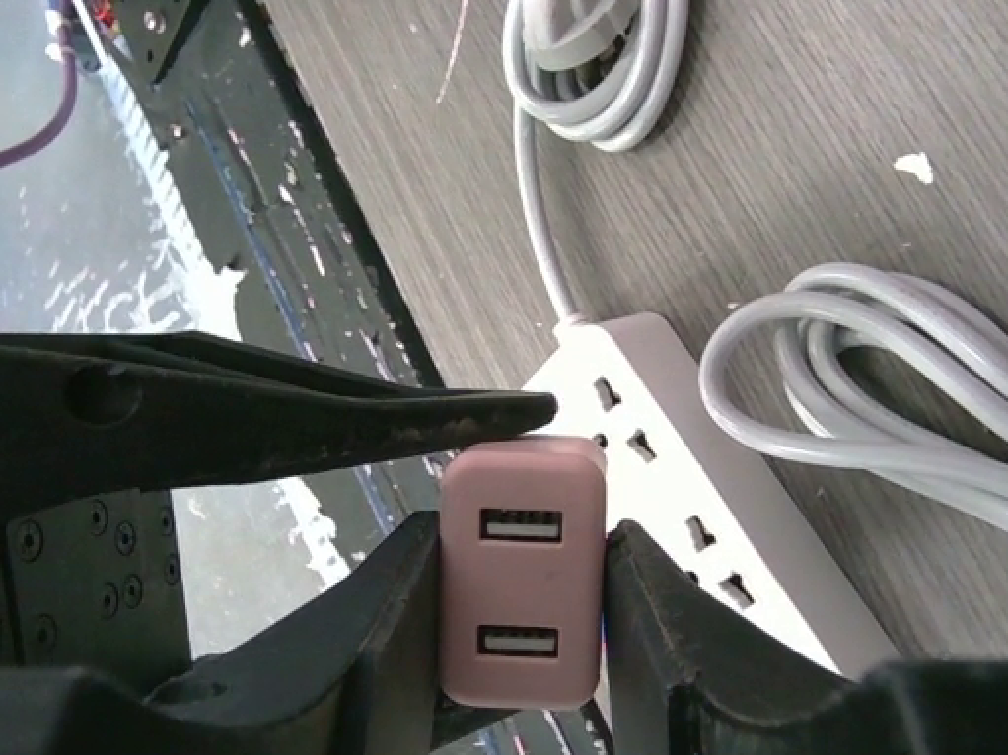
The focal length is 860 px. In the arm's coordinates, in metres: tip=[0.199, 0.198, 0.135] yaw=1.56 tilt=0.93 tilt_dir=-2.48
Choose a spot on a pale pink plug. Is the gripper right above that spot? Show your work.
Pale pink plug: at (517, 629)
Spot straight below the gripper: (753, 448)
Offset right in the image ≈ 0.012 m, ignoring height (the point only appears left of the landing spot because of the viewpoint)
Offset up in the image ≈ -0.009 m
Image right, in the arm's axes = (cos(yaw), sin(yaw)) = (cos(1.56), sin(1.56)) = (0.011, 1.000)
Image up, in the arm's axes = (-sin(yaw), cos(yaw)) = (-1.000, 0.011)
Move = offset right · image right + offset up · image up = 0.012 · (0.011, 1.000) + (-0.009) · (-1.000, 0.011) = (0.009, 0.012) m
New position = tip + move = (0.199, 0.198) + (0.009, 0.012) = (0.208, 0.210) m
Distance to move = √(0.009² + 0.012²) = 0.015 m
Lined up (within 0.02 m)? 0.015 < 0.02, so yes
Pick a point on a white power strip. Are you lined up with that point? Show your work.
White power strip: at (709, 489)
Spot straight below the gripper: (753, 448)
Offset right in the image ≈ -0.016 m
Offset up in the image ≈ -0.015 m
Image right, in the arm's axes = (cos(yaw), sin(yaw)) = (cos(1.56), sin(1.56)) = (0.011, 1.000)
Image up, in the arm's axes = (-sin(yaw), cos(yaw)) = (-1.000, 0.011)
Move = offset right · image right + offset up · image up = -0.016 · (0.011, 1.000) + (-0.015) · (-1.000, 0.011) = (0.015, -0.016) m
New position = tip + move = (0.199, 0.198) + (0.015, -0.016) = (0.214, 0.182) m
Distance to move = √(0.015² + (-0.016)²) = 0.022 m
Lined up (within 0.02 m)? 0.022 ≥ 0.02, so no
